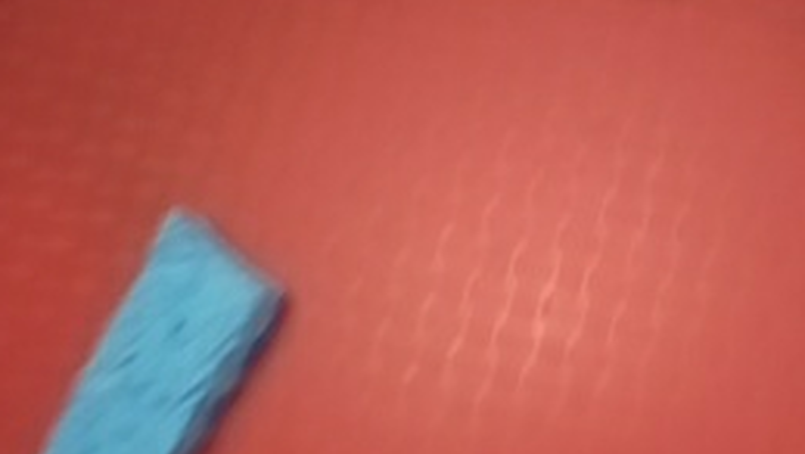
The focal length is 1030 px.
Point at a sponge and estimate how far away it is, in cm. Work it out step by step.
Pixel: (194, 318)
Edges: (94, 357), (211, 427)
Span in pixels = √((211 - 94)² + (427 - 357)²) = 136 px
True span ≈ 2.7 cm
Distance from the camera = focal length × true span / span in pixels = 1030 × 2.7 / 136 = 20.4 cm
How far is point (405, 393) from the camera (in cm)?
21.4
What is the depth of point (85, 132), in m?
0.216
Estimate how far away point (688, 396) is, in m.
0.215
